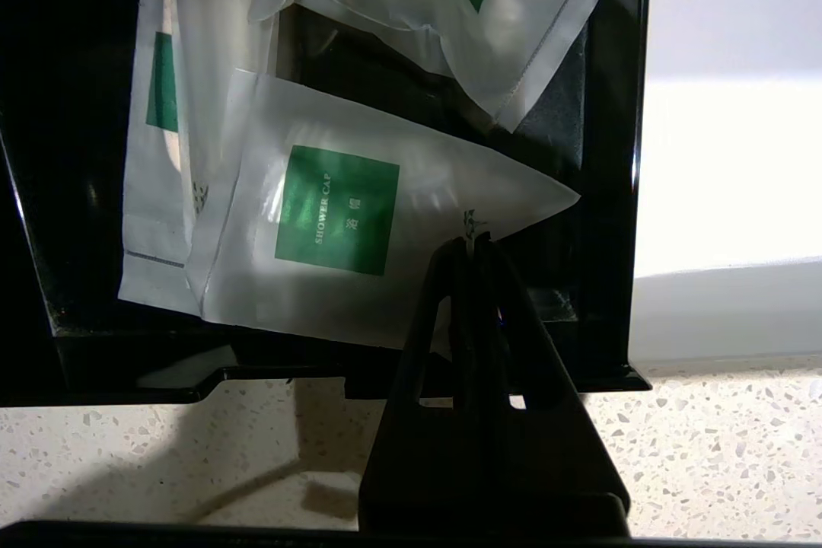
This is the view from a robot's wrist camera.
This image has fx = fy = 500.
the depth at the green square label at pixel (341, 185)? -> 14.3cm.
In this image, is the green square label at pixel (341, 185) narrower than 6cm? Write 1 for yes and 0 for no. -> 1
